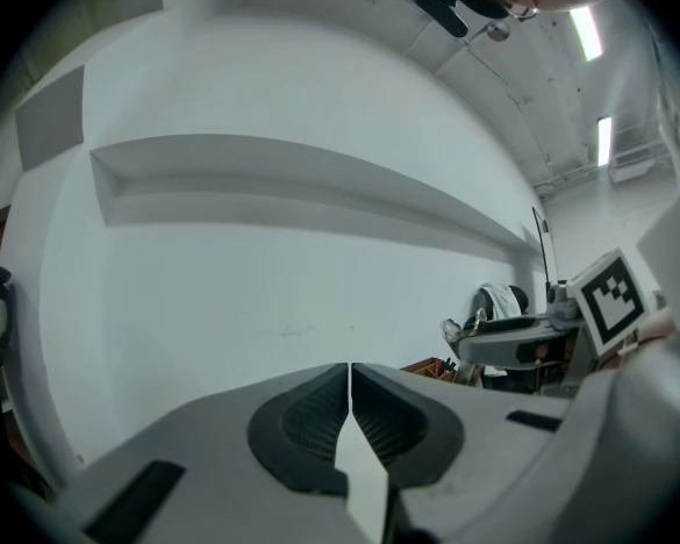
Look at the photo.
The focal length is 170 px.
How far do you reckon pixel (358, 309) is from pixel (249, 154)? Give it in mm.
Roughly 535 millimeters
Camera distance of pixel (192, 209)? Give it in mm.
Roughly 393 millimeters
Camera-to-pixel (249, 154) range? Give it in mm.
Roughly 372 millimeters
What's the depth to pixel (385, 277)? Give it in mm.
Roughly 592 millimeters
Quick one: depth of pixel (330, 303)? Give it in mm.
Roughly 505 millimeters
